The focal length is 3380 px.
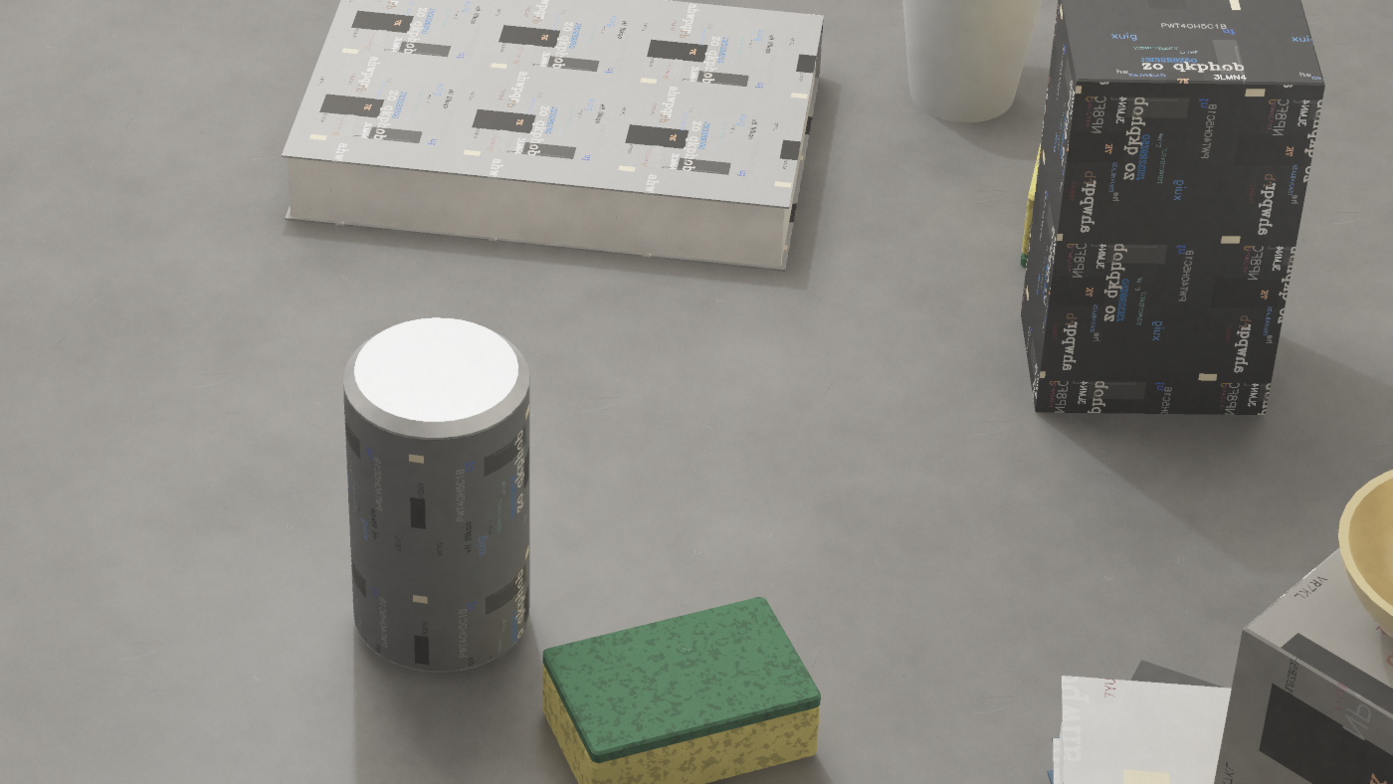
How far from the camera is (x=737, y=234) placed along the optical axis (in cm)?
144.1

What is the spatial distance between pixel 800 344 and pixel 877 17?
0.252 metres

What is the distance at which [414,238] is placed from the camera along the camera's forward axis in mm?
1458

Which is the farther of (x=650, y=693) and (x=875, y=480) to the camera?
(x=875, y=480)

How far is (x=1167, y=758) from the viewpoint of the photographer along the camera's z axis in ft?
3.732

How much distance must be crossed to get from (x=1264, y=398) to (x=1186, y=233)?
0.307 ft

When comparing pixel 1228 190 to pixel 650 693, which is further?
pixel 1228 190

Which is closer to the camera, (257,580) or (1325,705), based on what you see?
(1325,705)

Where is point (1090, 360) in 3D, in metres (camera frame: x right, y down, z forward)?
(0.159, -0.013, 1.364)

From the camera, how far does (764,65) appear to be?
4.947ft

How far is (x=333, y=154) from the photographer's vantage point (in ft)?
4.741

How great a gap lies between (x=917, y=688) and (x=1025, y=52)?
384mm

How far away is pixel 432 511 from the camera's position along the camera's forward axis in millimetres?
1198

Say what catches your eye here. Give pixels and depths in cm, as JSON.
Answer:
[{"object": "book", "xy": [562, 125], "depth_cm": 146.7}, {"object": "can", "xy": [439, 493], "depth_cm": 119.3}]

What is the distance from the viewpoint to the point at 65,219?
1.461 meters

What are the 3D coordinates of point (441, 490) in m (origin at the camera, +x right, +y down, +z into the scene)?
(-0.090, 0.035, 1.191)

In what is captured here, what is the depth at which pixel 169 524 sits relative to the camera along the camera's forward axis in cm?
131.2

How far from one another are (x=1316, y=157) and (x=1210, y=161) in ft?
0.787
